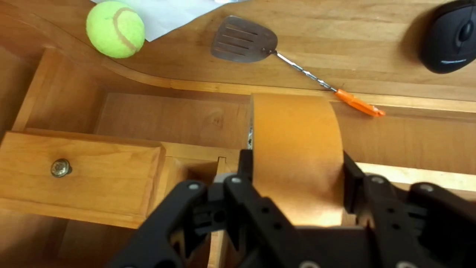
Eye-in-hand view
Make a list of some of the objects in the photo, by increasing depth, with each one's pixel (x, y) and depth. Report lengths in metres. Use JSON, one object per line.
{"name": "black computer mouse", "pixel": [449, 45], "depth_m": 0.277}
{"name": "green tennis ball", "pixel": [114, 29], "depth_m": 0.293}
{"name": "metal spatula", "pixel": [237, 39], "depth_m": 0.327}

